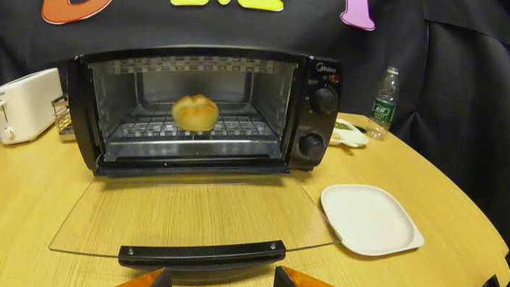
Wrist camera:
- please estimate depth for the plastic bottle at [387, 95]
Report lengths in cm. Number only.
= 40.4
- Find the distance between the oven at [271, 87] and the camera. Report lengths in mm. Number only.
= 318
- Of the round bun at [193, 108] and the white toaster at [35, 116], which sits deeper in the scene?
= white toaster
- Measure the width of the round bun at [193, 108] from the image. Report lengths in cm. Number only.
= 6.3
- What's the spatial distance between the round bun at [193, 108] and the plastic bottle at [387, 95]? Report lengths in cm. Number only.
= 43.1
